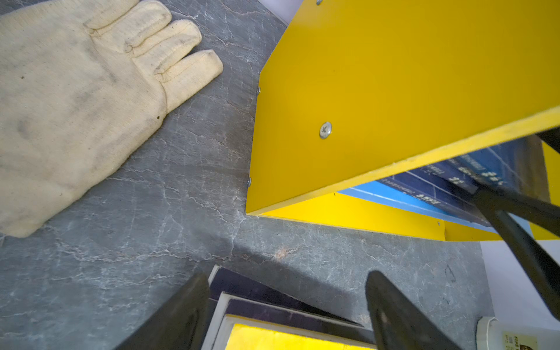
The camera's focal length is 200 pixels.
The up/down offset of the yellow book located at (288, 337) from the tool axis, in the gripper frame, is 8 centimetres down.
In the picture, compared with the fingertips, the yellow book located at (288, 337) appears lower.
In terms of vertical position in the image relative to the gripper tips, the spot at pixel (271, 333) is further down.
